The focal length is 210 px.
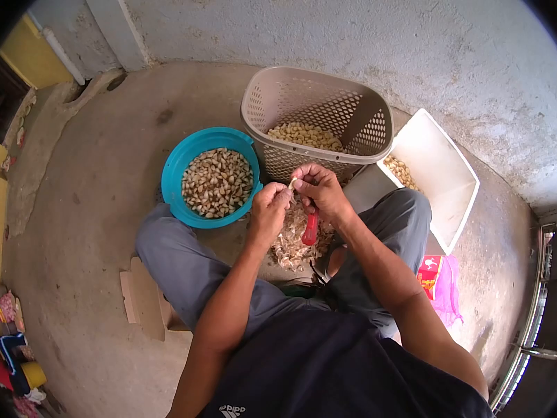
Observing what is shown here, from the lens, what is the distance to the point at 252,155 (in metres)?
0.816

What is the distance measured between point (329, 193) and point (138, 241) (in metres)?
0.409

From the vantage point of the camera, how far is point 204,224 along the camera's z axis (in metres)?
0.708

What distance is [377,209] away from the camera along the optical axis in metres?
0.505

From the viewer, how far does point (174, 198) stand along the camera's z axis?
2.459 ft

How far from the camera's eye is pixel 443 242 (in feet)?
1.739

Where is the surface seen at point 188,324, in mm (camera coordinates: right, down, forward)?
(-197, 249, 385)

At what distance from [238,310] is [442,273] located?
31.01 inches

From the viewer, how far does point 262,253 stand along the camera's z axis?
15.34 inches

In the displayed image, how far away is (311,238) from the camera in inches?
18.97

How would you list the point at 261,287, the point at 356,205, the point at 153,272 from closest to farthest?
the point at 153,272 → the point at 261,287 → the point at 356,205

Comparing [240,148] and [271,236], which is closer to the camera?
[271,236]

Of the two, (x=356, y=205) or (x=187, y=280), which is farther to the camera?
(x=356, y=205)

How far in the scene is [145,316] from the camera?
79.7 centimetres

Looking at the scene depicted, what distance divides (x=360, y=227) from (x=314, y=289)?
219 mm

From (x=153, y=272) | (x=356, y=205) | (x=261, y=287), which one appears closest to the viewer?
(x=153, y=272)

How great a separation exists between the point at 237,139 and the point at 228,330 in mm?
679

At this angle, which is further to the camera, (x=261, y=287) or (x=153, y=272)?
(x=261, y=287)

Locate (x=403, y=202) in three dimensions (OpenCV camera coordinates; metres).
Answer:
(0.291, -0.018, 0.436)

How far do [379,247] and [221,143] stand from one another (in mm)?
738

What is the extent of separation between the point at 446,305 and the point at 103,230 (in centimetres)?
170.7

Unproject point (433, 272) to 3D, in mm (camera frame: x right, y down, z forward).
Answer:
(575, 228, 609)

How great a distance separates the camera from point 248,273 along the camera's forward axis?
14.74 inches
